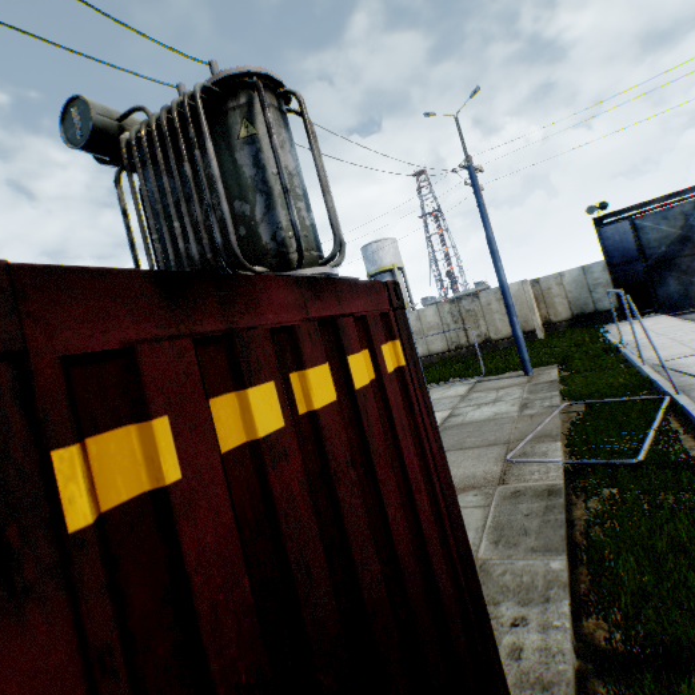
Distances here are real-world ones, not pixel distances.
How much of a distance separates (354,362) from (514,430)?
819 cm

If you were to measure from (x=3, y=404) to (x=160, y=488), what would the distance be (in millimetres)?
396

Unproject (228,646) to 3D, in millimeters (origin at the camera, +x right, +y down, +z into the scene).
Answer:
(-298, 740, 1113)

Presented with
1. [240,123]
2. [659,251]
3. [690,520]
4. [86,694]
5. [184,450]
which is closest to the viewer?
[86,694]

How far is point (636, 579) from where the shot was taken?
3.92m

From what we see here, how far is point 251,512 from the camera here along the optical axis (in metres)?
1.31

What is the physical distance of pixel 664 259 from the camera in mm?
23281

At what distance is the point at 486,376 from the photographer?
18.0 metres

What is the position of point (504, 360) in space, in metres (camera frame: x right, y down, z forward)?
(6.79, 0.52, 18.64)

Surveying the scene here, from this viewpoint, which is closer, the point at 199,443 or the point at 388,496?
the point at 199,443

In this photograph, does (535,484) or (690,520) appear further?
(535,484)

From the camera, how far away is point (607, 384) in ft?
35.9

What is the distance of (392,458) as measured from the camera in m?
2.28

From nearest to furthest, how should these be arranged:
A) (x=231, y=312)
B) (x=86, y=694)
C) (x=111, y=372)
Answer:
(x=86, y=694) → (x=111, y=372) → (x=231, y=312)

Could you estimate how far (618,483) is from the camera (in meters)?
6.02

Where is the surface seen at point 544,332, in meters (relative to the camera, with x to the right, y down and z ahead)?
(12.03, -0.97, 26.22)

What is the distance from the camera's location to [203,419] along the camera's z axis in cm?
119

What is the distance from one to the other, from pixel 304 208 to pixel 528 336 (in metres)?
20.8

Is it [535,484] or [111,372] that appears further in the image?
[535,484]

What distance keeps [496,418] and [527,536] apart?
5.72 meters

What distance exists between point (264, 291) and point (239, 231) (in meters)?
4.43

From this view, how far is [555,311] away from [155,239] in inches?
996

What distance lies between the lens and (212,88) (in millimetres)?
5287
